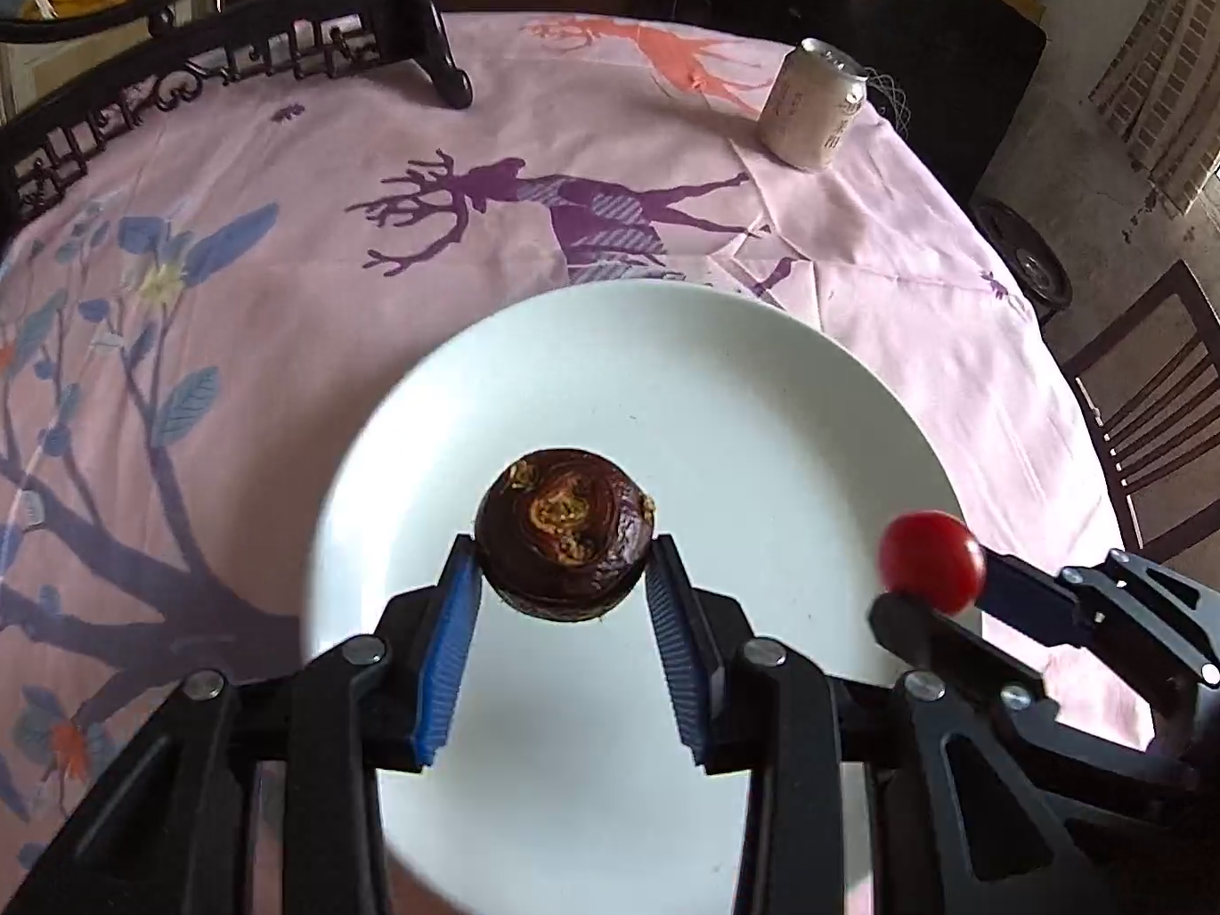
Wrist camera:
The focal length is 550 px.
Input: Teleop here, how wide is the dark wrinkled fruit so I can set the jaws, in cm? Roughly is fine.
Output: approx. 4 centimetres
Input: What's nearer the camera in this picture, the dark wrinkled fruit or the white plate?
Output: the dark wrinkled fruit
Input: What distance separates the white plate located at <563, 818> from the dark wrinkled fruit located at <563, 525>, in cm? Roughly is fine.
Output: approx. 12 centimetres
